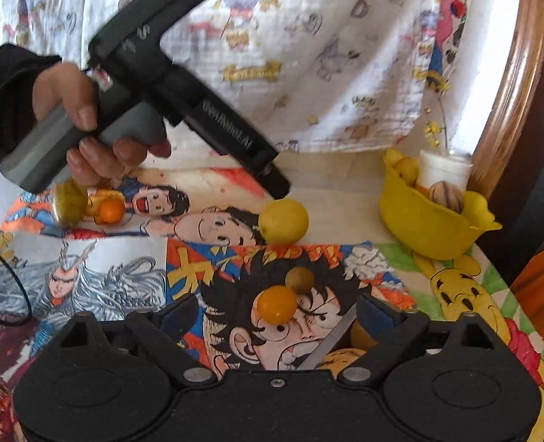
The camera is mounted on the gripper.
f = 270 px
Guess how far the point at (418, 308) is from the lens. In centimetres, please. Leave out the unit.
26.8

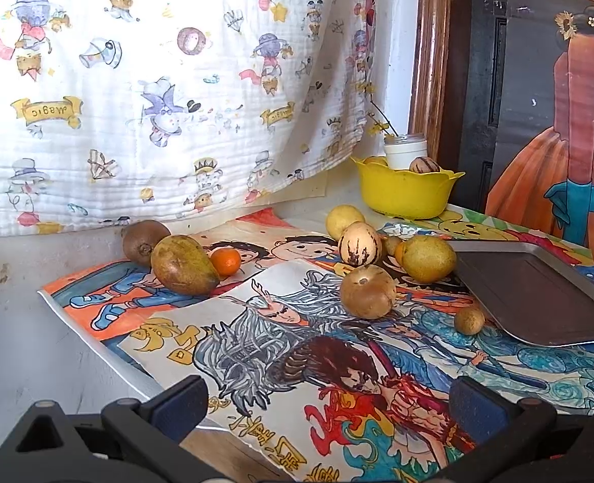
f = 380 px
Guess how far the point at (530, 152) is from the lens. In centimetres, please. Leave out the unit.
85.4

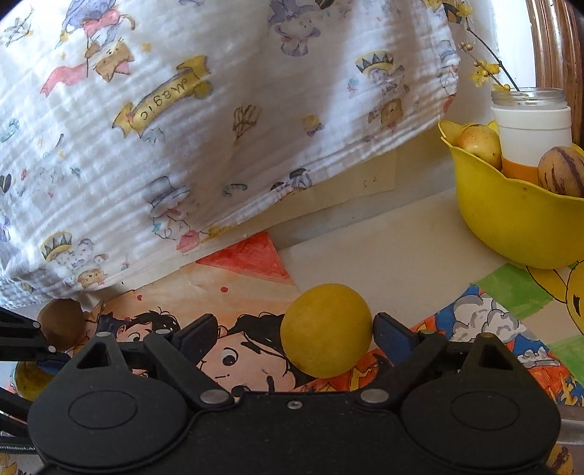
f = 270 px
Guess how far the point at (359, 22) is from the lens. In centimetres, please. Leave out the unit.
16.4

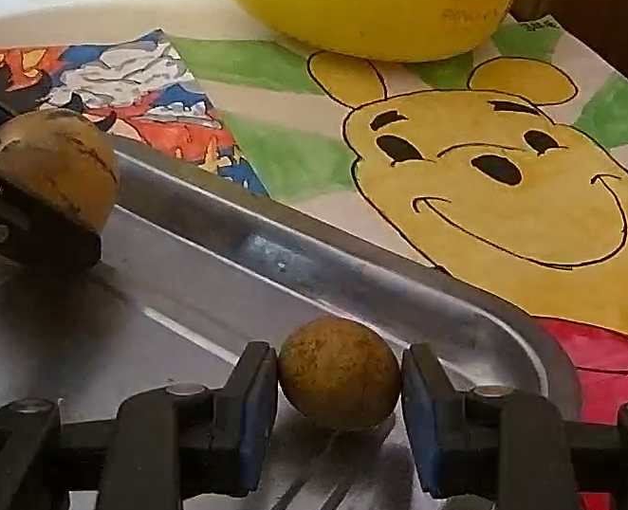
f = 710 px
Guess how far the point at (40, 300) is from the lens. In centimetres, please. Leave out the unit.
19.7

